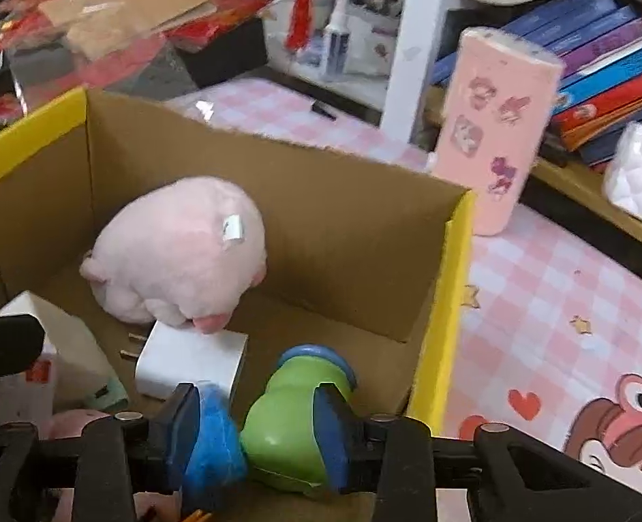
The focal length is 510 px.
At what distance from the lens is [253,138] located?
265 mm

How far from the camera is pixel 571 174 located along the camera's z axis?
486 millimetres

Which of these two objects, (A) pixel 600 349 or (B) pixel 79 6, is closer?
(A) pixel 600 349

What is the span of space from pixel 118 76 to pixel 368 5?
378 mm

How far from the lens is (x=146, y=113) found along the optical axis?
0.898 ft

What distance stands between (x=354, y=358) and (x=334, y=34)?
0.47m

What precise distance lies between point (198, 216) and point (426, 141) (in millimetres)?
390

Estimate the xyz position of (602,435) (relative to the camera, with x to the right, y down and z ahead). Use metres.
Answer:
(0.192, 0.113, 0.290)

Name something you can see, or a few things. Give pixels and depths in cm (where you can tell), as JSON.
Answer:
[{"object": "pouch", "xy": [209, 445]}, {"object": "box", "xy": [441, 298]}, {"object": "plush pig", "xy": [178, 246], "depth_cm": 23.3}, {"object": "table", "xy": [576, 338], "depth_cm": 35.7}, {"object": "bottle", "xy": [294, 421], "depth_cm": 21.9}]

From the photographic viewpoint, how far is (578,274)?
422 mm

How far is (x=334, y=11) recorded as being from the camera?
610mm

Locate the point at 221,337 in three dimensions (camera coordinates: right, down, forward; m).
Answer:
(-0.052, 0.040, 0.262)

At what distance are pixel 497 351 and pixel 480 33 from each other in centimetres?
24.1

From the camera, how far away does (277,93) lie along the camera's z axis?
597mm

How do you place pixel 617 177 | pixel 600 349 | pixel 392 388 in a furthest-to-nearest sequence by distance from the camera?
pixel 617 177
pixel 600 349
pixel 392 388

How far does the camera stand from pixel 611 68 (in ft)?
1.47

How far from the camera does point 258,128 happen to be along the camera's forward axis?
0.52m

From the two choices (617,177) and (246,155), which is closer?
(246,155)
